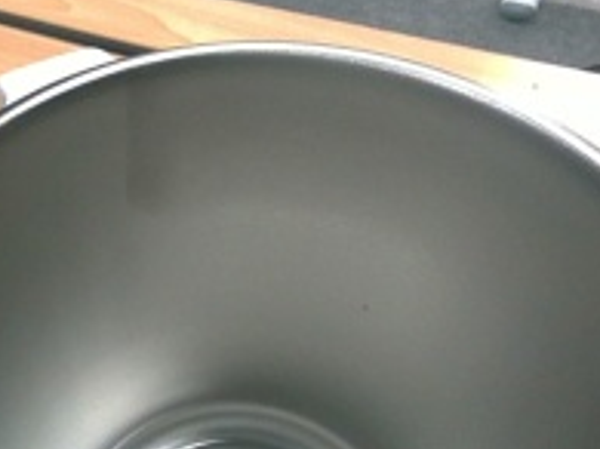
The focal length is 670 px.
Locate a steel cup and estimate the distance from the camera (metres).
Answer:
(306, 349), 0.120 metres

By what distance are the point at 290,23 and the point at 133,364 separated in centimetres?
30.1

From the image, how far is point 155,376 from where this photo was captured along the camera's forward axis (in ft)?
0.392

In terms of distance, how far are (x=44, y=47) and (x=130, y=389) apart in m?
0.301

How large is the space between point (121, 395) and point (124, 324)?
0.050 feet

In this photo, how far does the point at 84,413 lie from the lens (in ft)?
0.356

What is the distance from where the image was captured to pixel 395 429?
11.6 cm

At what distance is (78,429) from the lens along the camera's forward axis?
10.8 centimetres

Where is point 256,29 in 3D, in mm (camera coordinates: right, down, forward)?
(-25, -109, 376)

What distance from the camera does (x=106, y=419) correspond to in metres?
0.114

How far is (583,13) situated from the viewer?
63.77 inches

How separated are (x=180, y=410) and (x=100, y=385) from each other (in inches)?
0.82

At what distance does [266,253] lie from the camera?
4.35 inches

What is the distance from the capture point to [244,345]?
0.121m

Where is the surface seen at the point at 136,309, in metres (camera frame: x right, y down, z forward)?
(-0.028, 0.014, 0.110)
